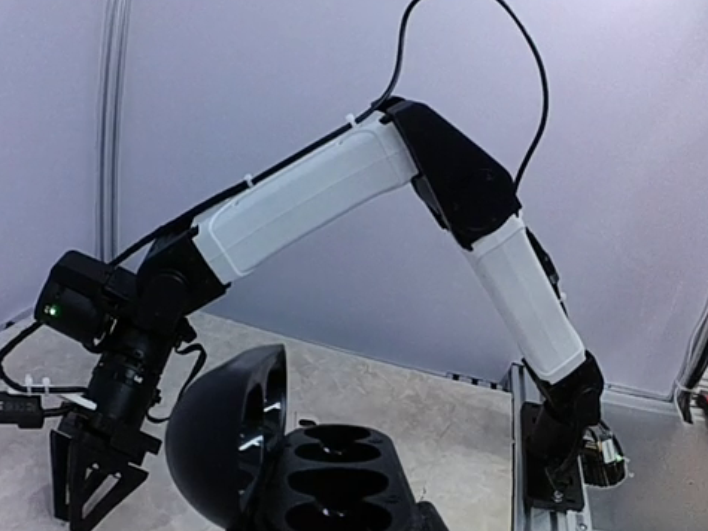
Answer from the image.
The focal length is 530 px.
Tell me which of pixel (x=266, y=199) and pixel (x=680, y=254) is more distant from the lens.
pixel (x=680, y=254)
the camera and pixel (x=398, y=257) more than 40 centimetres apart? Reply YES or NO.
YES
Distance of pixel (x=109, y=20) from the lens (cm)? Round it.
75
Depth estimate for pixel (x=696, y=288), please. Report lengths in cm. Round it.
69
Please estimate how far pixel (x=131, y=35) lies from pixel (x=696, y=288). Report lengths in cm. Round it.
99
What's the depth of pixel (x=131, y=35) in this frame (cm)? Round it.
78
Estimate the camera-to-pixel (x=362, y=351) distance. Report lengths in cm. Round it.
85
